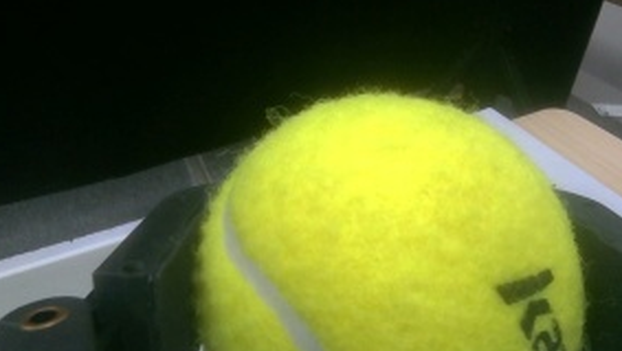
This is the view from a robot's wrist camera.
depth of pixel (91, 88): 106.7 cm
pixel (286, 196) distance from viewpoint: 6.5 cm
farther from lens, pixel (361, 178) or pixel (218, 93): pixel (218, 93)
